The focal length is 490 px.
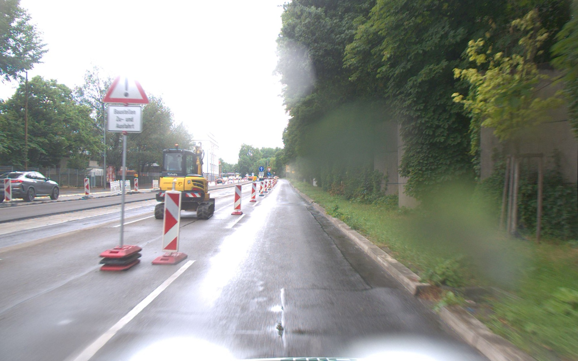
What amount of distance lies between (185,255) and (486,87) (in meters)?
8.32

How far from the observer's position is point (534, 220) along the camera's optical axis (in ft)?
41.0

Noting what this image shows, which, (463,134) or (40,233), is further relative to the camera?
(463,134)

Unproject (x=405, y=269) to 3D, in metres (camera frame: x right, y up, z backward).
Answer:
(1.73, -1.36, -7.55)

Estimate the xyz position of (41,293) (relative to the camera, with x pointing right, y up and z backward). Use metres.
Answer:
(-3.34, -1.46, -6.42)

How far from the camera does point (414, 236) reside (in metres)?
10.5

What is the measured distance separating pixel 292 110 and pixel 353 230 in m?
44.5

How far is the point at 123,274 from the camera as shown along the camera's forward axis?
790 cm

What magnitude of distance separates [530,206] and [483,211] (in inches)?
47.9

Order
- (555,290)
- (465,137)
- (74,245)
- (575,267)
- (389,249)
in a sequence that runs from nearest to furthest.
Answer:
(555,290)
(575,267)
(389,249)
(74,245)
(465,137)

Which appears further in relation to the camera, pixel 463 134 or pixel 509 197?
pixel 463 134

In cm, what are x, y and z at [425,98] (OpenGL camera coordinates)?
(438, 252, -1619)

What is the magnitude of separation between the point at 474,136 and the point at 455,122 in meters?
2.20

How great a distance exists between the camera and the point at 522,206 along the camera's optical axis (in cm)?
1263

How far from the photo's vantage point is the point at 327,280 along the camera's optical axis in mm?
7391

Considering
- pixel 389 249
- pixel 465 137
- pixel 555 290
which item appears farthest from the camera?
pixel 465 137

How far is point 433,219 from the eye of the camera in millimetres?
14678

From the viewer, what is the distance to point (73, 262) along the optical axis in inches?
342

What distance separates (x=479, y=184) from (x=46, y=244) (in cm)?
1308

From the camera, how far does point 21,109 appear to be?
177 ft

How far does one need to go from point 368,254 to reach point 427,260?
8.52 feet

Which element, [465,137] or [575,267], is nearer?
[575,267]

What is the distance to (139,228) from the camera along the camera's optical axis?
14767mm
